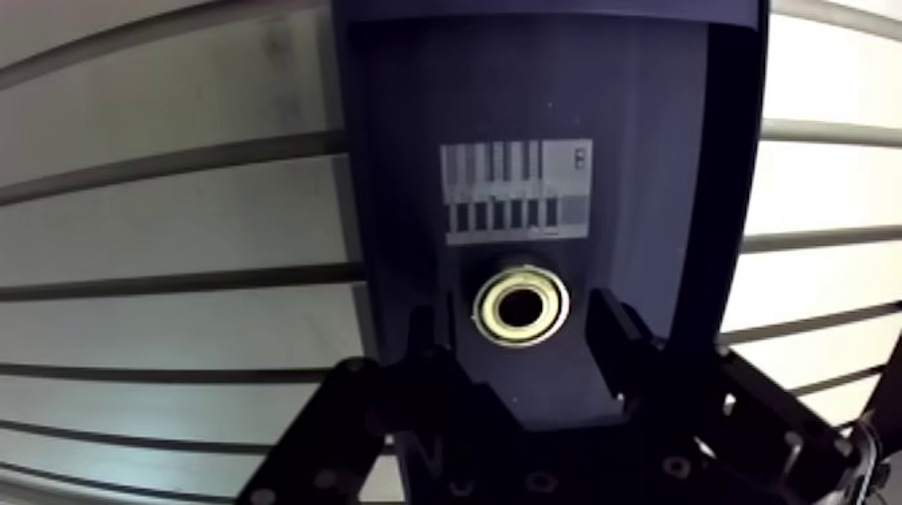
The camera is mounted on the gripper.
<question>To head to the pale label, should the bearing move down or up in the image?
(A) up (B) down</question>
<answer>A</answer>
<question>Which way in the image, up or down, should the robot move the dark tray at 646,161 to put it at the bearing?
(A) up (B) down</question>
<answer>B</answer>
